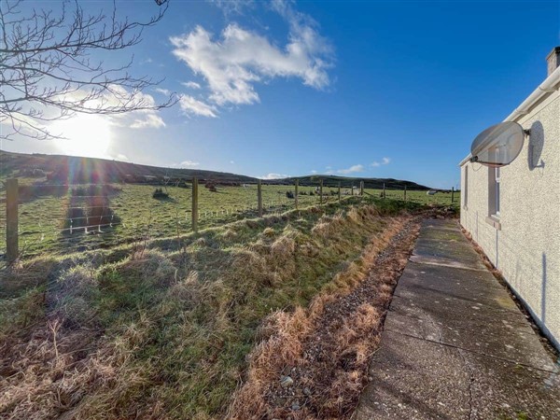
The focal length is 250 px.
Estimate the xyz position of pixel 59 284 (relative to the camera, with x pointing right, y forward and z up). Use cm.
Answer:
(-277, 310, -93)

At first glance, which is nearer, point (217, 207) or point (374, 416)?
point (374, 416)

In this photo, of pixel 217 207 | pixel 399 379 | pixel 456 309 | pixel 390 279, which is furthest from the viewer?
pixel 217 207

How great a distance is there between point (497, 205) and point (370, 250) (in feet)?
10.2

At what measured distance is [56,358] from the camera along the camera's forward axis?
7.08 ft

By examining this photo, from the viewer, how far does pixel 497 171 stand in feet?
18.6

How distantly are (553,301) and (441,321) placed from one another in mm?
1175

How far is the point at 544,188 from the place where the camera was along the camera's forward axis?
3.12 metres

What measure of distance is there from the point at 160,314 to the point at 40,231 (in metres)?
7.57

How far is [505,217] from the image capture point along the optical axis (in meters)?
4.69

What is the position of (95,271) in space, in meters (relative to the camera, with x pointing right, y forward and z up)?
(-2.53, 3.40, -0.84)

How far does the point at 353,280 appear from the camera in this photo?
484cm

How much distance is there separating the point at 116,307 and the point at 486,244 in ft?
25.9

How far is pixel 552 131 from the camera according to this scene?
9.61 ft

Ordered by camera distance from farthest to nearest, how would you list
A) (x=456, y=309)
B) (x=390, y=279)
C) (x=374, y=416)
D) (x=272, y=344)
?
(x=390, y=279), (x=456, y=309), (x=272, y=344), (x=374, y=416)

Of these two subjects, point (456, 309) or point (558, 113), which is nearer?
point (558, 113)

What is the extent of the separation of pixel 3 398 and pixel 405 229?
11767 millimetres

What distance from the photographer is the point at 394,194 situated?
26.0 m

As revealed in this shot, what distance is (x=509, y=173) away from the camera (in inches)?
176

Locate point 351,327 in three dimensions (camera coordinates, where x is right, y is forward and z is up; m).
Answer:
(0.96, 3.31, -1.57)

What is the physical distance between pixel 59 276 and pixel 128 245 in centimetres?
170

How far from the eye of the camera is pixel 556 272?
2.78m

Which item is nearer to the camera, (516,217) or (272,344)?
(272,344)
